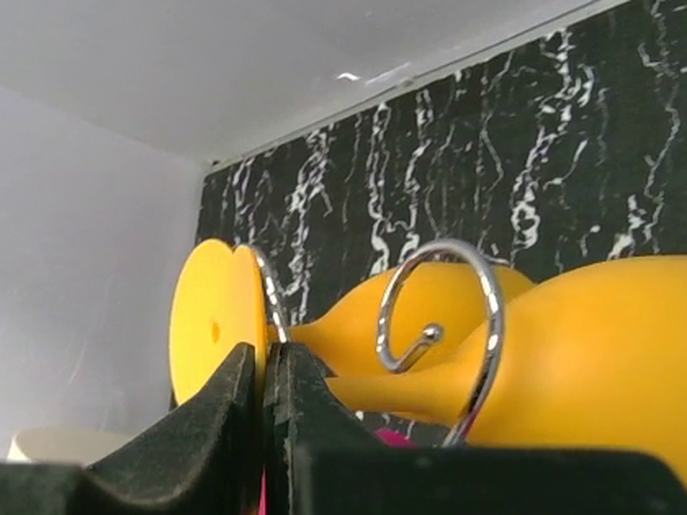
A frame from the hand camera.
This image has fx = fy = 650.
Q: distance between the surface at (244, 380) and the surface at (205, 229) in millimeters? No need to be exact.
Around 875 millimeters.
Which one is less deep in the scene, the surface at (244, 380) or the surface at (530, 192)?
The surface at (244, 380) is closer to the camera.
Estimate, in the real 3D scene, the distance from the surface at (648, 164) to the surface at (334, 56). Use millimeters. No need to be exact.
Looks like 366 millimeters.
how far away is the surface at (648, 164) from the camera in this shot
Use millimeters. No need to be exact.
501 millimeters.
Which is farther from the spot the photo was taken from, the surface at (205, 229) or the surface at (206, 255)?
The surface at (205, 229), it's more distant.
